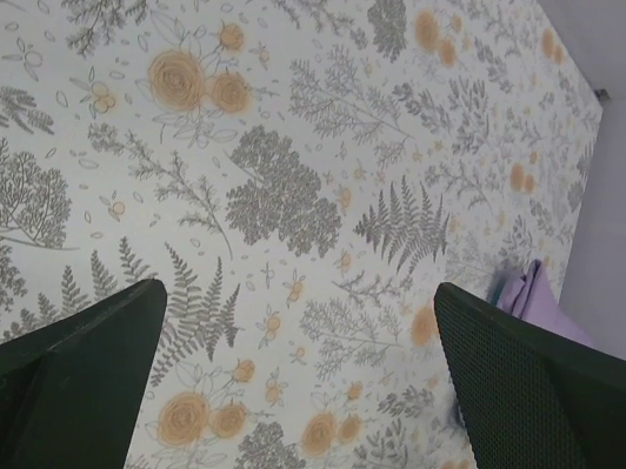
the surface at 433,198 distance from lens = 50.7 centimeters
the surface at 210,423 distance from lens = 34.4 centimeters
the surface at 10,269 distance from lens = 24.8 centimeters
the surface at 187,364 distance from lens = 32.7 centimeters
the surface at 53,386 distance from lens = 8.4 centimeters
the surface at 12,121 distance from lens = 24.3 centimeters
